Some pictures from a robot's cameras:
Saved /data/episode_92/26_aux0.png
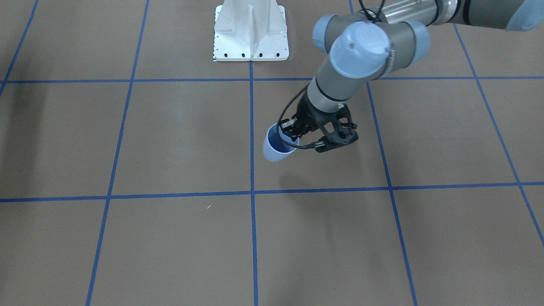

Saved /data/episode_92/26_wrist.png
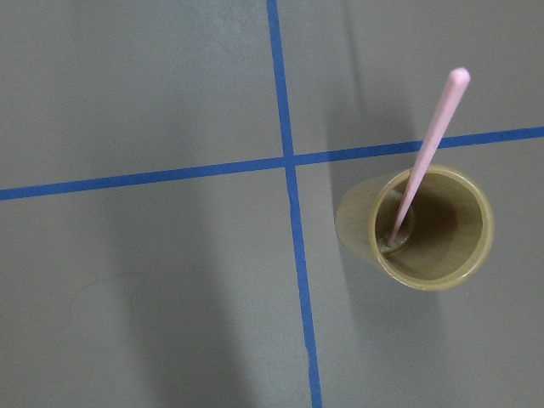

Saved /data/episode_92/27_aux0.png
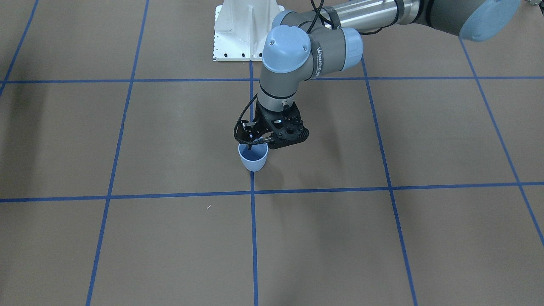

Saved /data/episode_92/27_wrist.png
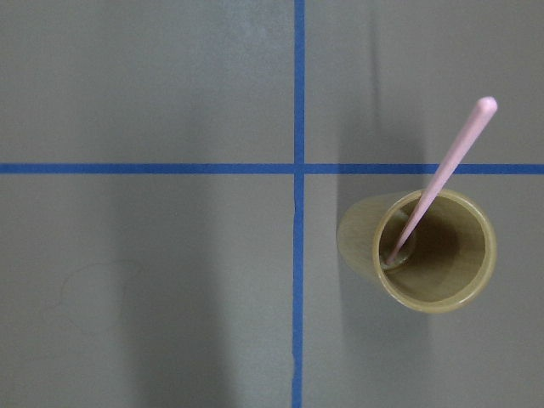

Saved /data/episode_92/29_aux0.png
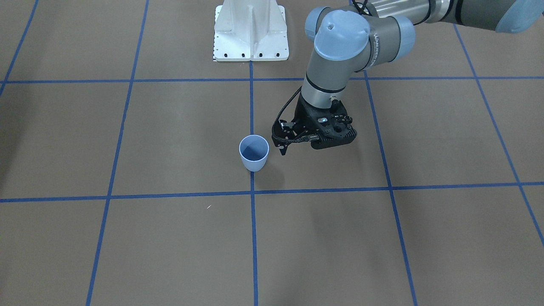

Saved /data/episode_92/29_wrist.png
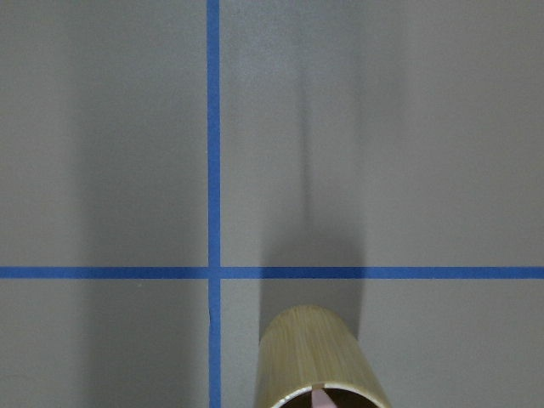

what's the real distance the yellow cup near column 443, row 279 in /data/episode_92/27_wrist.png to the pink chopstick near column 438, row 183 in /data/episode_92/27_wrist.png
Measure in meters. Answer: 0.096 metres.
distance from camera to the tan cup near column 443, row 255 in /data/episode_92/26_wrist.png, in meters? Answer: 0.293 metres.
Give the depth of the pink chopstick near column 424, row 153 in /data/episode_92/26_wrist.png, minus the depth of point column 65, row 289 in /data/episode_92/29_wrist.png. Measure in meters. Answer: -0.099 metres.
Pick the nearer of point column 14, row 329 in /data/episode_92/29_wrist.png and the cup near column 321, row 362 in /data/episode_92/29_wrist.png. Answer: The cup near column 321, row 362 in /data/episode_92/29_wrist.png.
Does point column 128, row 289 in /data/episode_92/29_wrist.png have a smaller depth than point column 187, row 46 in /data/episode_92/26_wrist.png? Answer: Yes.
